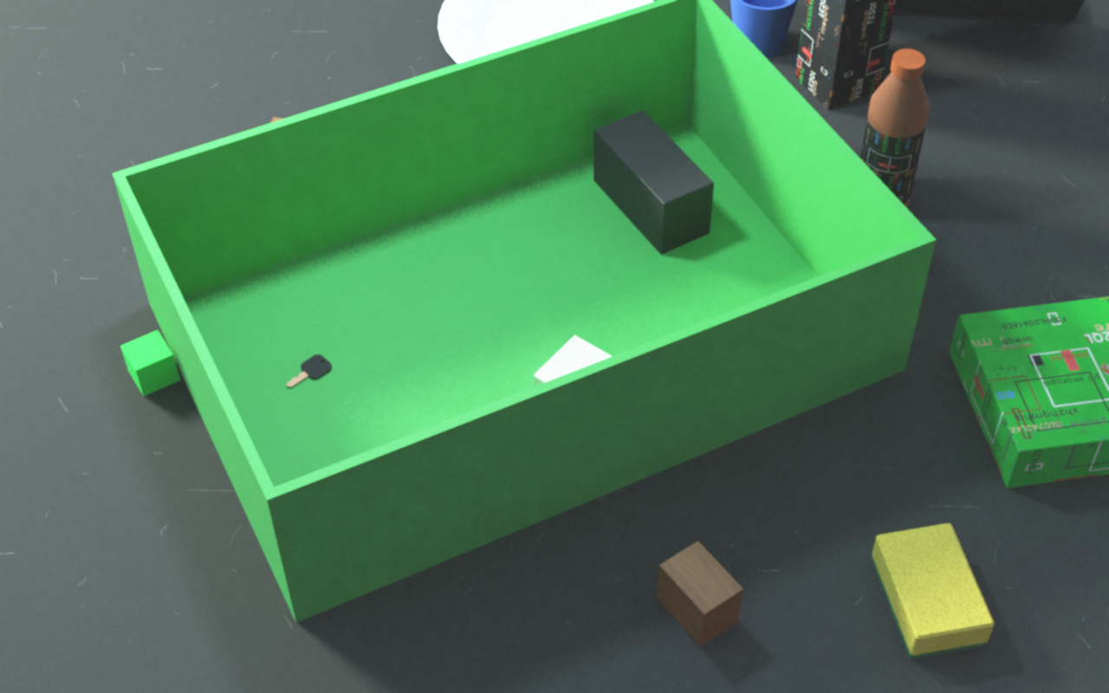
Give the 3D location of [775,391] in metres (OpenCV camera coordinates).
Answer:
(0.194, 0.040, 1.421)

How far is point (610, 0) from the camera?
1862 millimetres

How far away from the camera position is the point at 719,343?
1.330 m

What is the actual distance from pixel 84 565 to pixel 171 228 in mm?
326

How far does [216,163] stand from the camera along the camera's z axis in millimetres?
1470

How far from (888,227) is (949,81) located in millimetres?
424

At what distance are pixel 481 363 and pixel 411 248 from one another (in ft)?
0.553

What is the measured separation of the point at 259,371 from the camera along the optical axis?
4.925 feet

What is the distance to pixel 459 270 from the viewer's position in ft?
5.200

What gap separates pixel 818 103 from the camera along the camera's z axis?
1.752 meters

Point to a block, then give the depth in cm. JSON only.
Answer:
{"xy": [150, 363], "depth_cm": 146.4}

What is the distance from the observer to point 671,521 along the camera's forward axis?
1.389 meters

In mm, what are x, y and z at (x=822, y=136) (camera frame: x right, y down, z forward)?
(244, -191, 1471)

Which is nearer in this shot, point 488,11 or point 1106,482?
point 1106,482

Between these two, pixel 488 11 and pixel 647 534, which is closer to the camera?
pixel 647 534

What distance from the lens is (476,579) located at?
1351mm

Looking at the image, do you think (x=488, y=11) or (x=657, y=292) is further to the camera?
(x=488, y=11)

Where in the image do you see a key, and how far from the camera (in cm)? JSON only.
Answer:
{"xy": [312, 370], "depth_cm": 149.7}

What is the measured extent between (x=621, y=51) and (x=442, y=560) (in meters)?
0.558
